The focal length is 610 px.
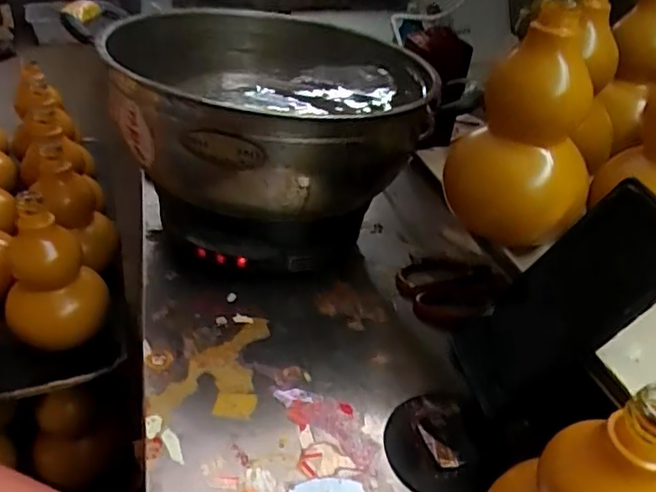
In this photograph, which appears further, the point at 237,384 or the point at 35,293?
the point at 35,293

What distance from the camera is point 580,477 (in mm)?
294

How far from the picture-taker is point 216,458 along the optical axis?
42.0 centimetres

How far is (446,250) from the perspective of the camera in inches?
25.32

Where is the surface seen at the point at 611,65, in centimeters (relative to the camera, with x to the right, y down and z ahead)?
(22.1, -14.0, 46.2)

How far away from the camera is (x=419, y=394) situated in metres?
0.475

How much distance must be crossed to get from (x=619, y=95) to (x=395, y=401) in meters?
0.331

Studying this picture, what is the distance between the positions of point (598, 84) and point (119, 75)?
1.215 ft

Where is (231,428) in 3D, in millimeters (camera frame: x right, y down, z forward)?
(-70, 134, 448)

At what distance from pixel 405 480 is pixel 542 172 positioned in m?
0.236

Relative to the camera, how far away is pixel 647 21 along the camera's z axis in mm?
514

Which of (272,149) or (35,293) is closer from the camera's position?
(272,149)

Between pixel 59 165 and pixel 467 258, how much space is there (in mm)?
451

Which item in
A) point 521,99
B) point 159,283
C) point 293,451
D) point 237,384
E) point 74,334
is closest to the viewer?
point 521,99

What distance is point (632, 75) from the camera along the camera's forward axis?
1.740 feet

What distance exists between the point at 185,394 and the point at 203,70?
332 millimetres

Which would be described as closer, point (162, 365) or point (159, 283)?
point (162, 365)

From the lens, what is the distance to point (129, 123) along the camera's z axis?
19.59 inches

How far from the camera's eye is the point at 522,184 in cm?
42.5

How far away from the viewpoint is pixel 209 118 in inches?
17.46

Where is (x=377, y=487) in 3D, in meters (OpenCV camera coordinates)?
(0.034, 0.165, 0.413)

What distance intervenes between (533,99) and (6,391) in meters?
0.561

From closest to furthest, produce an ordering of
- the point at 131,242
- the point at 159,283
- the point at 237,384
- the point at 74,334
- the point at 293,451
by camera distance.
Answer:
the point at 293,451 < the point at 237,384 < the point at 159,283 < the point at 74,334 < the point at 131,242
